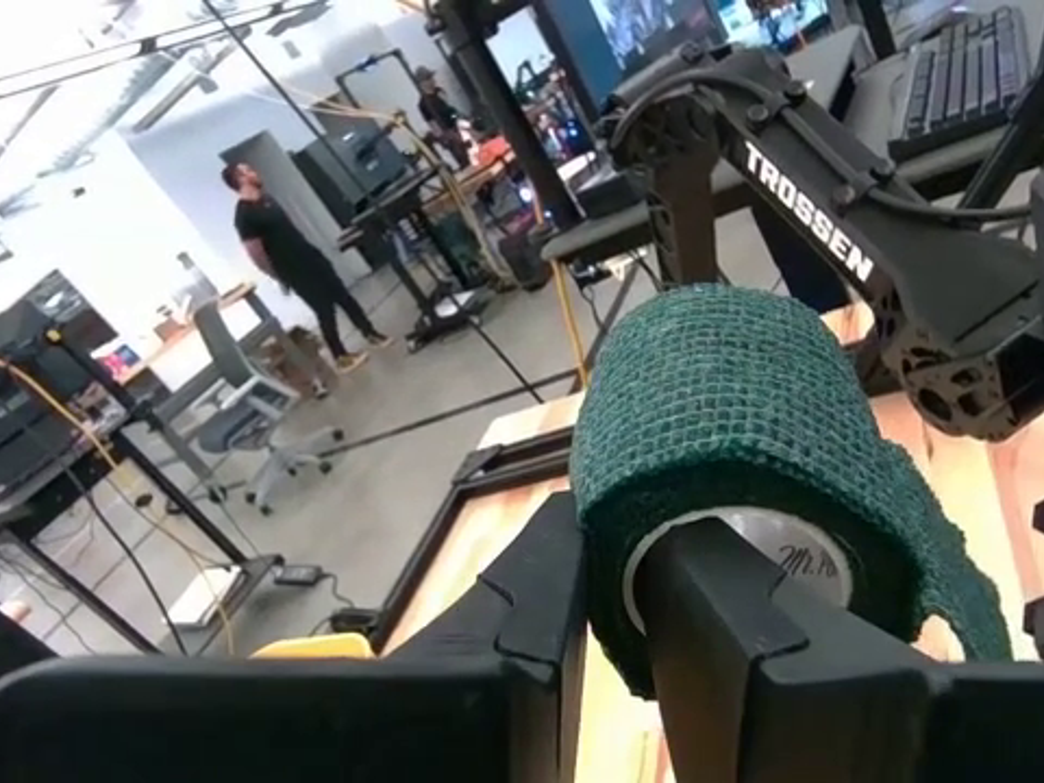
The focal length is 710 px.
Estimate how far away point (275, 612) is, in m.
2.743
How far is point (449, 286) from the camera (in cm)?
423.9
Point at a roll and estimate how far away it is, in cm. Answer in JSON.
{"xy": [723, 466], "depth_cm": 8.6}
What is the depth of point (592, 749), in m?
0.502
